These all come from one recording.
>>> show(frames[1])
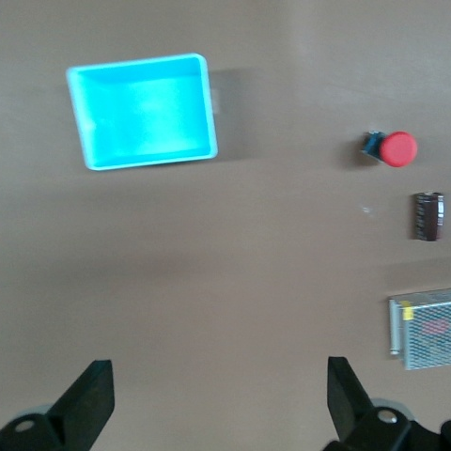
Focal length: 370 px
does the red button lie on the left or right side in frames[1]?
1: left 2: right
2
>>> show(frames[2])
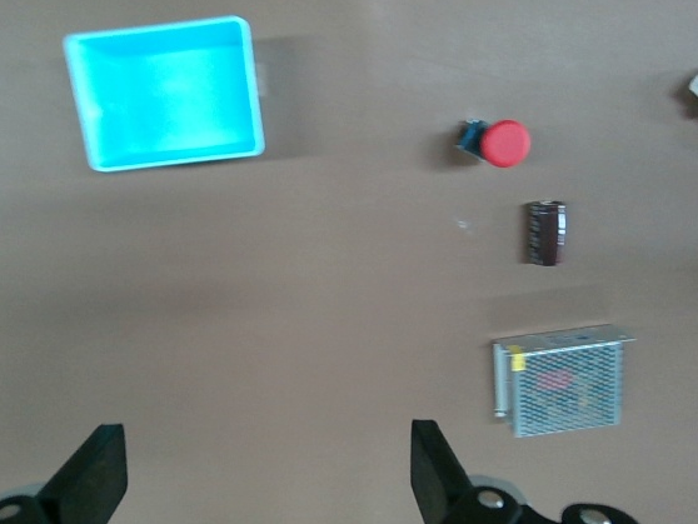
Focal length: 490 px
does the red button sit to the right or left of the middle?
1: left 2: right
2
